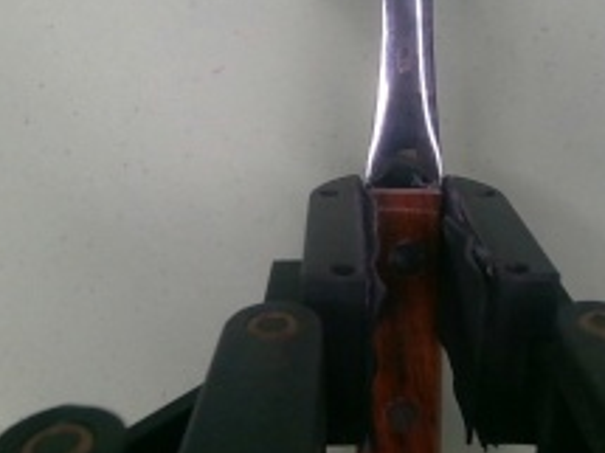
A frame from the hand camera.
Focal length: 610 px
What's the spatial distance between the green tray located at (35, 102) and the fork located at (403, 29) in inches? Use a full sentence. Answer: A string stretched from the green tray located at (35, 102) to the fork located at (403, 29) would measure 3.4 in.
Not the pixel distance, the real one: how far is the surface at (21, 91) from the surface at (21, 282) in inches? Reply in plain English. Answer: Straight-line distance, the surface at (21, 91) to the surface at (21, 282): 1.6 in.
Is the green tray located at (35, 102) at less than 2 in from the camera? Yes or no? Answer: No
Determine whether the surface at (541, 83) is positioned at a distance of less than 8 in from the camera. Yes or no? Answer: Yes
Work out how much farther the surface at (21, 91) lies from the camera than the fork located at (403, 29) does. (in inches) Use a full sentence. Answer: Along the viewing axis, the surface at (21, 91) lies beyond the fork located at (403, 29) by 1.9 in.
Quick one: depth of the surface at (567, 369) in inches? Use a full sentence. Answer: The z-distance from the camera to the surface at (567, 369) is 2.5 in.
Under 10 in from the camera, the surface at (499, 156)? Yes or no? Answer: Yes
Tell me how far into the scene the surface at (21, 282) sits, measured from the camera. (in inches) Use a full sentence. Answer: In this image, the depth of the surface at (21, 282) is roughly 5.4 in.
